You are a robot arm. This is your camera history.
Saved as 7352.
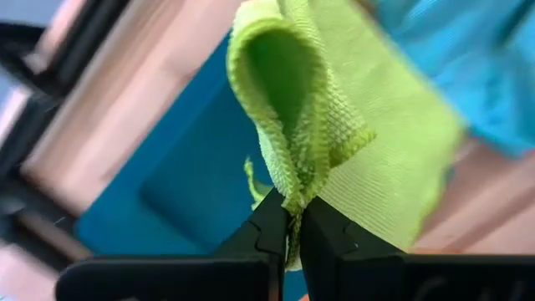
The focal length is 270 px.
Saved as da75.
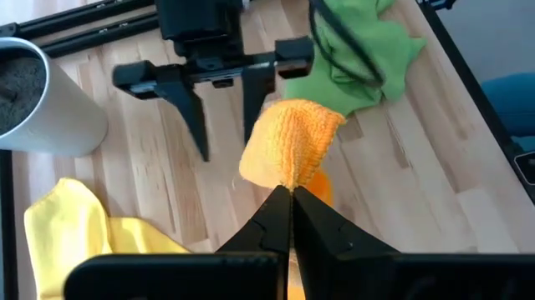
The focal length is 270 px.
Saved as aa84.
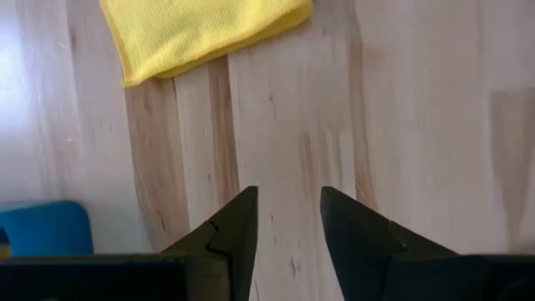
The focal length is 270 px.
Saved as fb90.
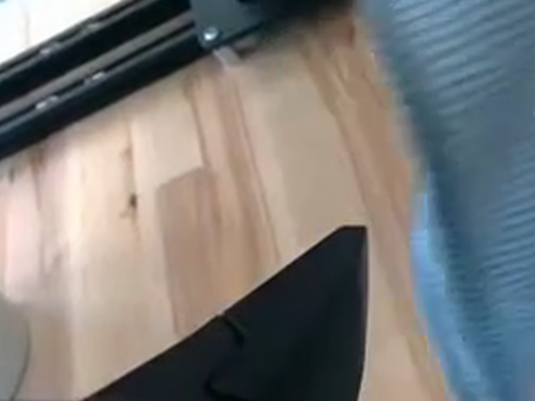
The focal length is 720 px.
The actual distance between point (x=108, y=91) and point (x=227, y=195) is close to 13.4 cm.
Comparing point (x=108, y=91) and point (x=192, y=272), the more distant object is point (x=108, y=91).
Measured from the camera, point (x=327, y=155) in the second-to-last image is 19.9 cm away.
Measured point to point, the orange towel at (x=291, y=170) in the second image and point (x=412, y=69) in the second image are 41.9 cm apart.
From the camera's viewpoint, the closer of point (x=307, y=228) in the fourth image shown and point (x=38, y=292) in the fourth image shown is point (x=307, y=228) in the fourth image shown.
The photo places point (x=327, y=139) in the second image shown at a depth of 12.5 cm.
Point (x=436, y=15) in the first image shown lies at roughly 21.6 cm from the camera.
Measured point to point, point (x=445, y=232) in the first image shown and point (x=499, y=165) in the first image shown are 8.3 cm apart.
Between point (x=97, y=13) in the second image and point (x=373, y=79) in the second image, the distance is 48.5 cm.
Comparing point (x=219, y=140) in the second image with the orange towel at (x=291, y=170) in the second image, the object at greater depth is point (x=219, y=140) in the second image.
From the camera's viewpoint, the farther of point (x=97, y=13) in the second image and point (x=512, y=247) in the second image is point (x=97, y=13) in the second image.
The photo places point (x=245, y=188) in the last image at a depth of 40.9 cm.
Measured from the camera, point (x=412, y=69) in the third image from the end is 43.7 cm away.
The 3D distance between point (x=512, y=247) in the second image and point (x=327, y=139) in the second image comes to 40.3 cm.
